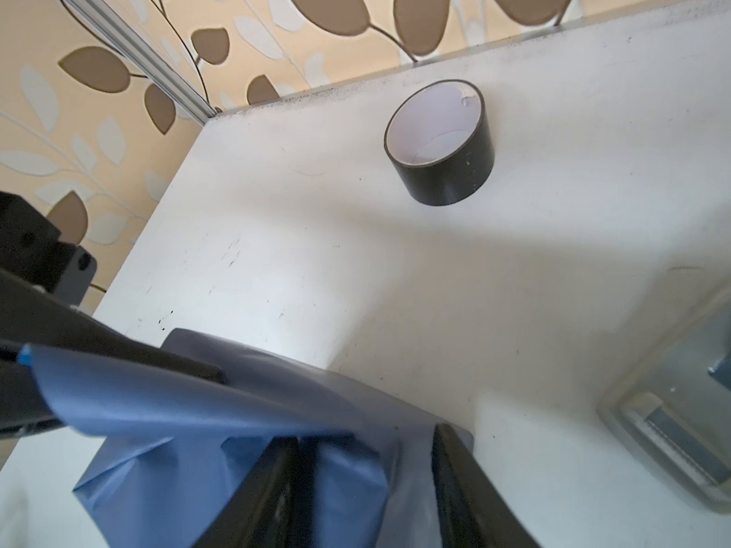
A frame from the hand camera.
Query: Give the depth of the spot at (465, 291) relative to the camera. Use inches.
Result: about 9.0 inches
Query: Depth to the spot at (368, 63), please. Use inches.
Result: about 16.9 inches
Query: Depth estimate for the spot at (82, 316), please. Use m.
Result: about 0.095 metres
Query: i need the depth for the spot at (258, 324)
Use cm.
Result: about 32.3 centimetres
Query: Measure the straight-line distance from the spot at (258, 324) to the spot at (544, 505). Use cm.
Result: about 26.9 centimetres
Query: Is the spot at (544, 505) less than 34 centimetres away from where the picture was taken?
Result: yes
